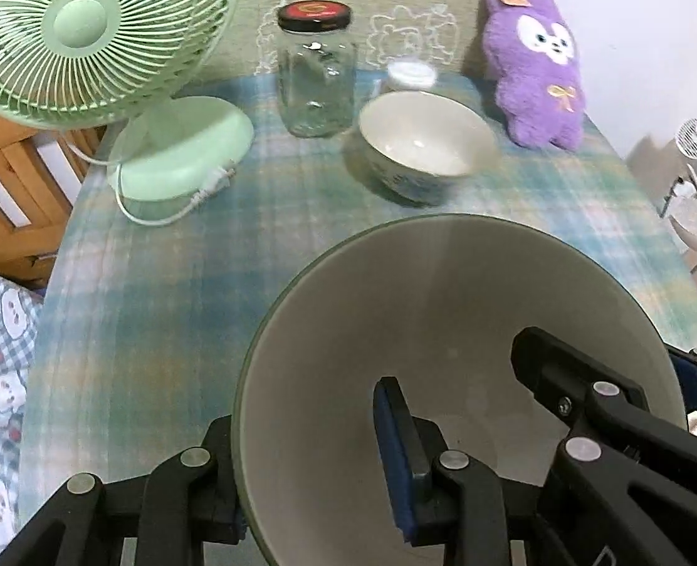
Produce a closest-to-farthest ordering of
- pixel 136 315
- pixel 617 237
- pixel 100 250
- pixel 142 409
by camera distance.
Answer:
pixel 142 409 < pixel 136 315 < pixel 100 250 < pixel 617 237

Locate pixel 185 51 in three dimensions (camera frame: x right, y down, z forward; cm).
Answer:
(-11.2, -16.5, 21.8)

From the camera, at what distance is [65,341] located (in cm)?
25.8

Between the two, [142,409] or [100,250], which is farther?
[100,250]

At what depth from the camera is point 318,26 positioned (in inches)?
11.23

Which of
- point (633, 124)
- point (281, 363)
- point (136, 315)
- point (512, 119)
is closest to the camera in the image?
point (281, 363)

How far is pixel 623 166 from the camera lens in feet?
1.391

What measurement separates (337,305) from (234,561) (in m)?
0.201

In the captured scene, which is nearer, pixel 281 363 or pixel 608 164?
pixel 281 363

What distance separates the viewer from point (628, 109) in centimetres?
54.1

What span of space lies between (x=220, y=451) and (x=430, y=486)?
4.8 cm

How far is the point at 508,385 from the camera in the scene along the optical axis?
140 mm

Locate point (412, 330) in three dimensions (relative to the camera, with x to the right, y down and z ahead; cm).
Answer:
(2.2, 1.6, 13.1)

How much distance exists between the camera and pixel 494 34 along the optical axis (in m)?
0.366

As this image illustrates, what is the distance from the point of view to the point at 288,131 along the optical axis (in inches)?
15.85

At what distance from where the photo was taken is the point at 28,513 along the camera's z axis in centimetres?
17.6

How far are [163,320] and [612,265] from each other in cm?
42.2

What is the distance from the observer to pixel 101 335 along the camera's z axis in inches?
10.42

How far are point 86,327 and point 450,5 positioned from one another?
1.788 feet

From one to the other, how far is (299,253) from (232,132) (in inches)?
6.69

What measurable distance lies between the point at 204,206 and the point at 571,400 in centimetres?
33.5

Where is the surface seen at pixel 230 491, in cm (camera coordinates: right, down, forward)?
(-2.4, 4.4, 7.0)
